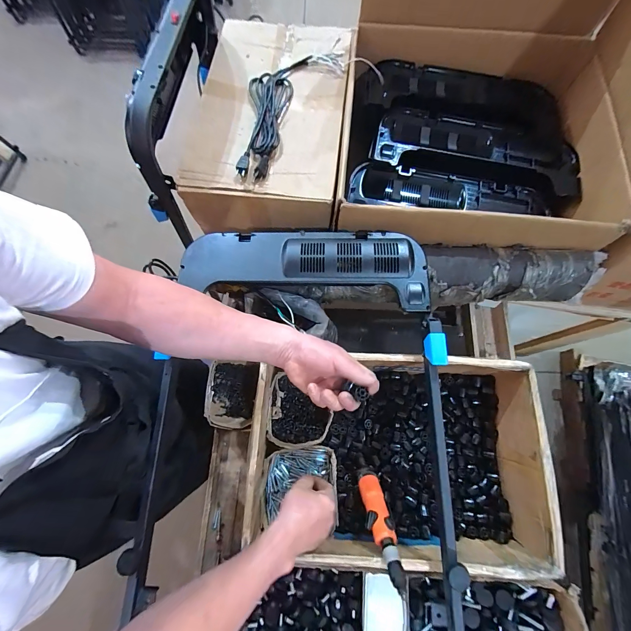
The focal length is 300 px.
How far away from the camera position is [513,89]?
75.8 centimetres

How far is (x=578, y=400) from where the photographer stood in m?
1.277

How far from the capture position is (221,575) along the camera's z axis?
376 millimetres

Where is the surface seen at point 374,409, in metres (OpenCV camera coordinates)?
(0.134, 0.217, 0.688)

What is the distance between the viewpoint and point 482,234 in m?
0.617

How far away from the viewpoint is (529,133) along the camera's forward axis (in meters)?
0.726

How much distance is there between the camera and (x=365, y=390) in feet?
1.450

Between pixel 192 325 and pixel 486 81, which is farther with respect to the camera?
pixel 486 81

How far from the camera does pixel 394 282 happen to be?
22.53 inches

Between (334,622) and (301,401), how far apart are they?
1.295 ft

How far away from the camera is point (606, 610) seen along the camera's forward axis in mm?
1042

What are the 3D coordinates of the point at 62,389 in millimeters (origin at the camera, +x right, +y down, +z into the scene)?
(-262, 77, 311)

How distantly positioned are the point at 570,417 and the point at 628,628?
25.78 inches

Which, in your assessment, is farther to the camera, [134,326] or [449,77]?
[449,77]

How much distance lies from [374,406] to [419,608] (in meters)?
0.367

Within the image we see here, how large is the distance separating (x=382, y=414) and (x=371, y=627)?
0.392 meters

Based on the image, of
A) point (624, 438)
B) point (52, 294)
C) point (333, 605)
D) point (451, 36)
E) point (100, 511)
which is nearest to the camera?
point (52, 294)

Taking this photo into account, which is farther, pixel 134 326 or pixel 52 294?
pixel 134 326

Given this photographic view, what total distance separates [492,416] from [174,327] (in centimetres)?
66.4

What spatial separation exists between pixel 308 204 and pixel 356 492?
2.001 feet

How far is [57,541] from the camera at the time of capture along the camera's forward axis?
0.920ft

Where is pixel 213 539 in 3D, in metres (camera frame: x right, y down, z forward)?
(-0.228, 0.502, 0.672)

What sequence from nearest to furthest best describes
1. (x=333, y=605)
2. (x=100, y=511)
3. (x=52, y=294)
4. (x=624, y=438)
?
(x=52, y=294) → (x=100, y=511) → (x=333, y=605) → (x=624, y=438)
